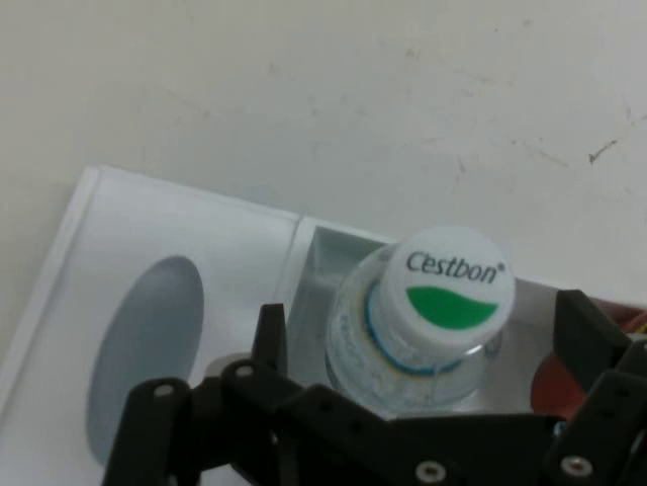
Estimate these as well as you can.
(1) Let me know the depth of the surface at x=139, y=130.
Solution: 370 millimetres
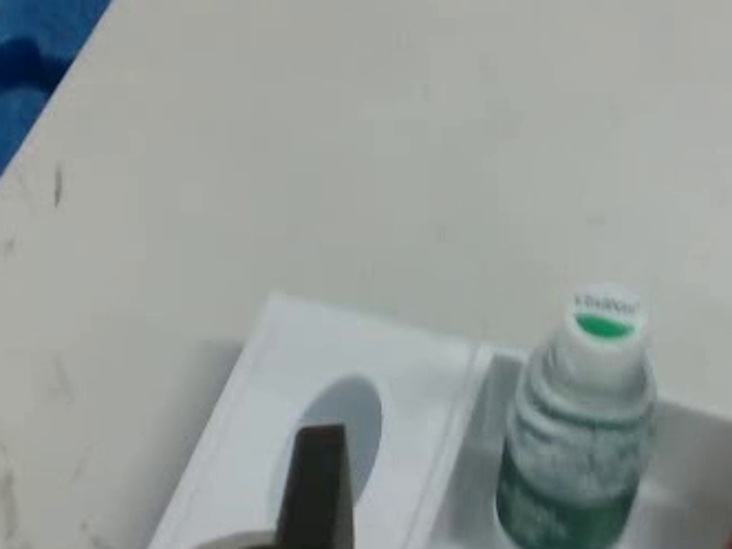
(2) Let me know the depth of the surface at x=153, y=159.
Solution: 768 millimetres
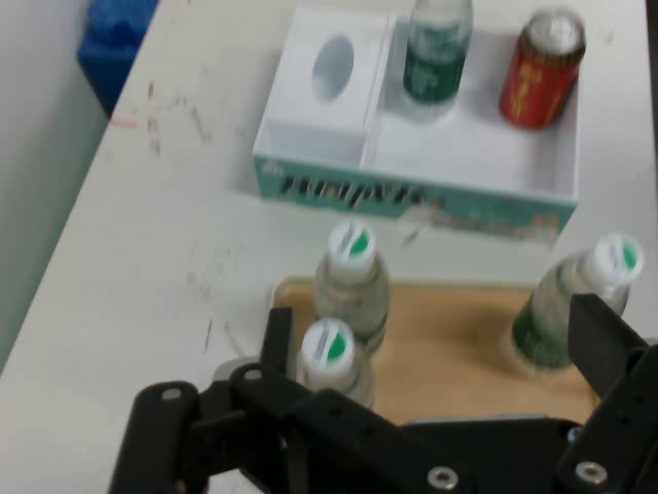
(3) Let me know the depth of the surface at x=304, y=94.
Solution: 615 millimetres
